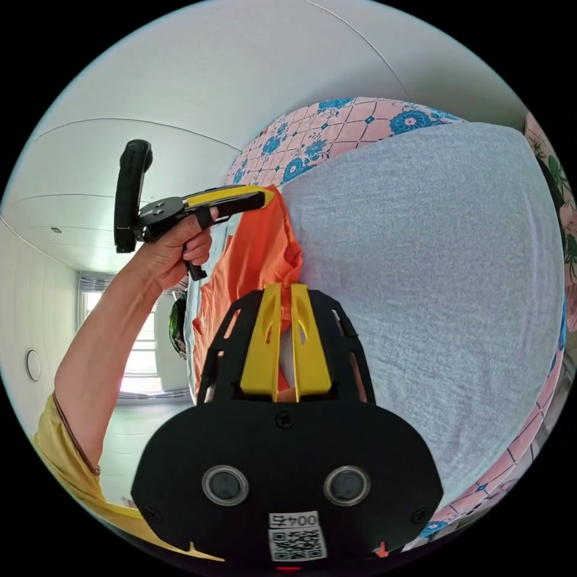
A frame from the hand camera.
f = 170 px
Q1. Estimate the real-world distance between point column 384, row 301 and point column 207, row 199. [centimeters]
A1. 19.8 centimeters

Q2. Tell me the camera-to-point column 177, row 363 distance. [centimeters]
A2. 264.3 centimeters

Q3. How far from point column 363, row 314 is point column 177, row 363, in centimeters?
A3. 361.3 centimeters

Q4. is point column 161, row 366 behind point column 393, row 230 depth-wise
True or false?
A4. true

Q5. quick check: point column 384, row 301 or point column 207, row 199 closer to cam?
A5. point column 384, row 301

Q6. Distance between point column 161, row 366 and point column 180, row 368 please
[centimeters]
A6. 37.4 centimeters

